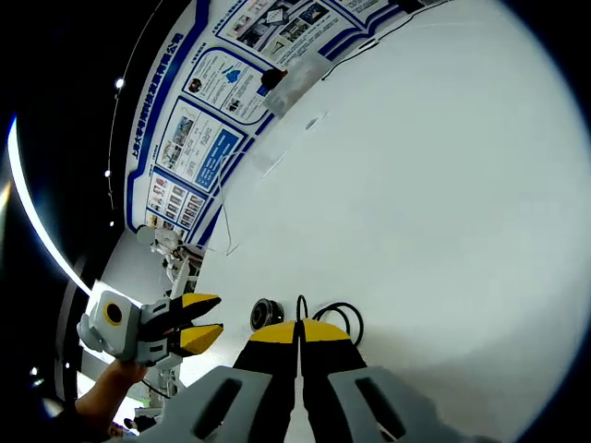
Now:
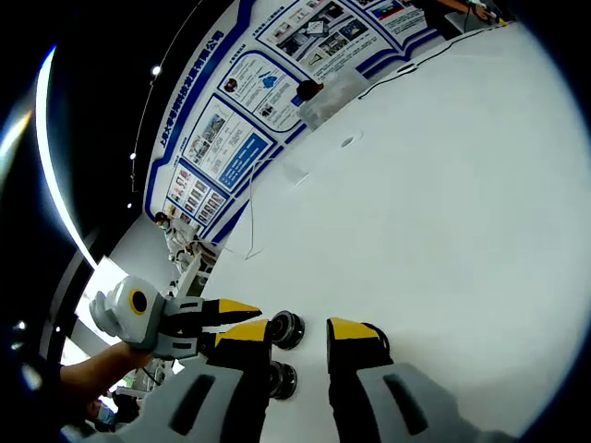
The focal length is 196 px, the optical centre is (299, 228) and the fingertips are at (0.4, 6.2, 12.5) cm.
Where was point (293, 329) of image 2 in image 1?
[272, 315]
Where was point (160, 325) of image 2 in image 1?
[138, 333]
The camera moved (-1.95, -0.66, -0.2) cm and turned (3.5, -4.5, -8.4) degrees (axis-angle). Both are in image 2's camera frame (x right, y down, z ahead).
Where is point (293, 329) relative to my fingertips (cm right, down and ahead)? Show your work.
Same point in image 1: (272, 315)
Lens distortion: too large to triangulate
Estimated depth ≈ 17.8 cm
Right of the camera ≈ -0.6 cm
Down from the camera ≈ 10.1 cm
From the fingertips = (right, down, depth) - fingertips = (-0.6, 10.1, 17.8) - (0.4, 6.2, 12.5) = (-1.0, 3.9, 5.3) cm
Is that point where the fingertips would close? no
